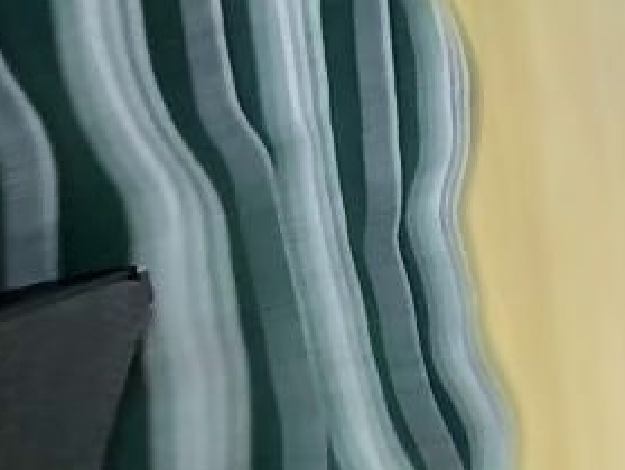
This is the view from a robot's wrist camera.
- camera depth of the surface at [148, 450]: 11.8 centimetres
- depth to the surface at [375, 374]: 15.2 centimetres
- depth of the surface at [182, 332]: 12.3 centimetres
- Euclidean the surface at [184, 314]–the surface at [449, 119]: 8.9 centimetres
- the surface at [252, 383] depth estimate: 13.0 centimetres
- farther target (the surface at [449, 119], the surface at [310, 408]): the surface at [449, 119]
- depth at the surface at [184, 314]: 12.4 centimetres
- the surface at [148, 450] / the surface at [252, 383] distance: 2.1 centimetres
